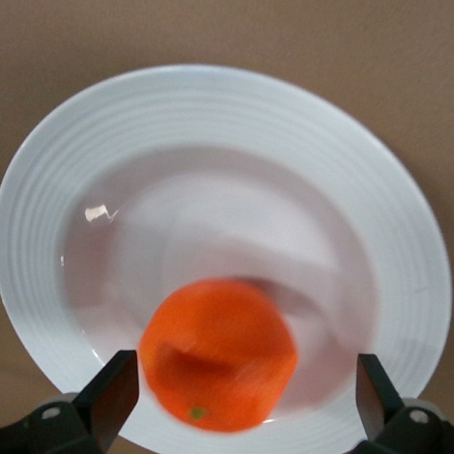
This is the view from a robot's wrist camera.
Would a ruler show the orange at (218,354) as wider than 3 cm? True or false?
True.
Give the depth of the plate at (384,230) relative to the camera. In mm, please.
155 mm or so.
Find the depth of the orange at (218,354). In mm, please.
Maybe 150 mm.
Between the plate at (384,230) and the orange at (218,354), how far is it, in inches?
Somewhere around 3.3 in.
